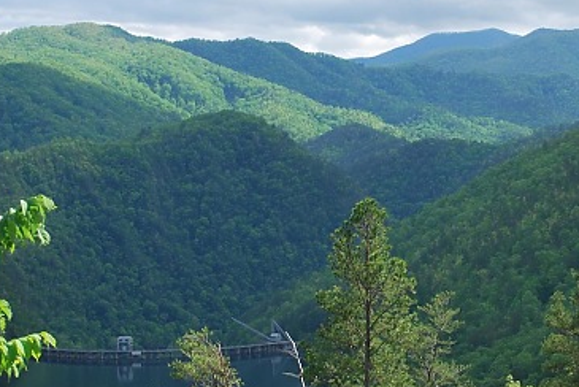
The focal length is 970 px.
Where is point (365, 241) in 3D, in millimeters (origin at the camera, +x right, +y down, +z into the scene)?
(1725, 1092, 21801)

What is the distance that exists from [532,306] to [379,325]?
50658mm

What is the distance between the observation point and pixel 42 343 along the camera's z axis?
249 inches

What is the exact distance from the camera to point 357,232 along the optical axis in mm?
22154

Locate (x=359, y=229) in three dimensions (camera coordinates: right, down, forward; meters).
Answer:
(1.60, 0.82, 22.07)

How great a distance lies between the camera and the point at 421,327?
27.1m

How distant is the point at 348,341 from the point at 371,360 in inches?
28.3

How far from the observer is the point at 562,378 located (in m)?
31.2

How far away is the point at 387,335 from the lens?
2324cm

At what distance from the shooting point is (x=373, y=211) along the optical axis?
21991 millimetres

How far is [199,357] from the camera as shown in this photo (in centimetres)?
2206

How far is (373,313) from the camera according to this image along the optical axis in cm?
2239

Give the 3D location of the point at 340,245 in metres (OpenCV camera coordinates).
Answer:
(1.16, 1.17, 22.00)

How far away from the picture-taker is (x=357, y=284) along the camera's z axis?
2203cm
